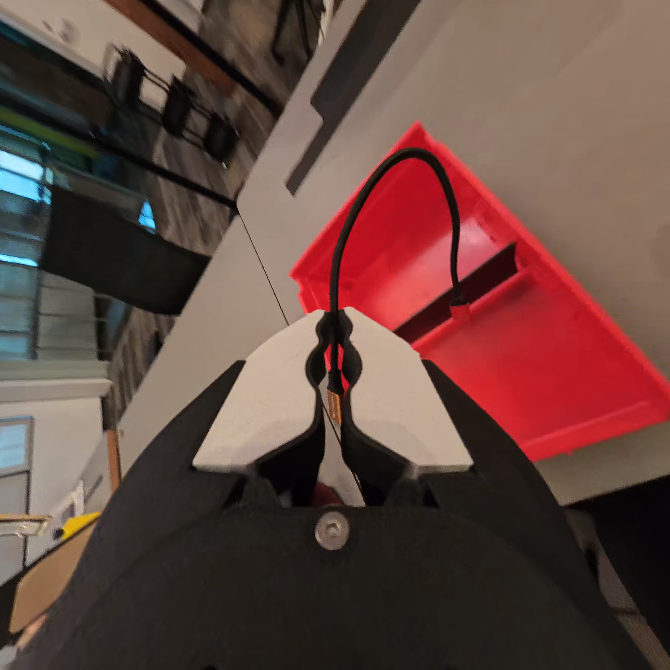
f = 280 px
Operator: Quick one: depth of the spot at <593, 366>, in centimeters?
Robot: Looks like 24 cm.
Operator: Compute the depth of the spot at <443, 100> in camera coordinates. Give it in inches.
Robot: Looks like 14 in.
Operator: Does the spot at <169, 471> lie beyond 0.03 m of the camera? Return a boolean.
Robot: true
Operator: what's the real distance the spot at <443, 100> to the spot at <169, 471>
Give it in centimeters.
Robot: Around 47 cm, point to point.
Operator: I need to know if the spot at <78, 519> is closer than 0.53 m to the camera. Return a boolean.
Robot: false
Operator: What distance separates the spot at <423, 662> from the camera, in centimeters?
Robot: Roughly 4 cm from the viewpoint.
